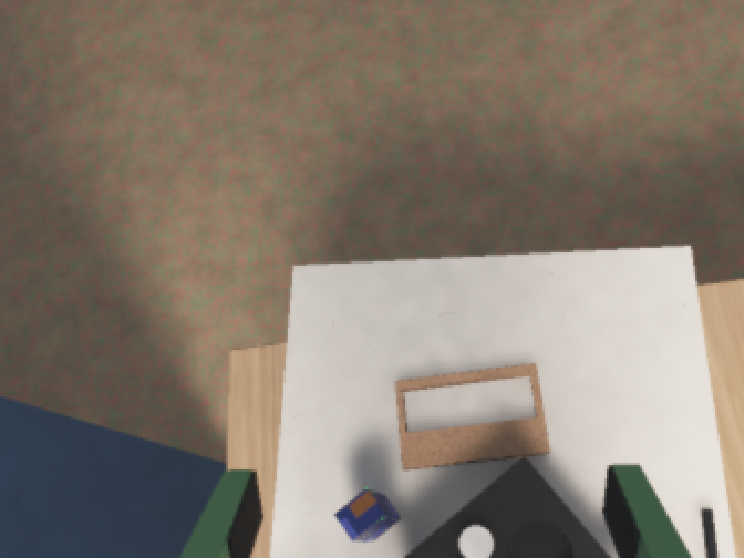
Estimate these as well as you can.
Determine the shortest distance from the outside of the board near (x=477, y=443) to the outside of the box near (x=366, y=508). 2.4 cm
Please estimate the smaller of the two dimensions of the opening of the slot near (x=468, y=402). 3.7 cm
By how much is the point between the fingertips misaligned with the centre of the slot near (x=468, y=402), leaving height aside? 10.3 cm
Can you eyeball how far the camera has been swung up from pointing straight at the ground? 26 degrees
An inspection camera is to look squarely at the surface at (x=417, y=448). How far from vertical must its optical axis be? 0 degrees
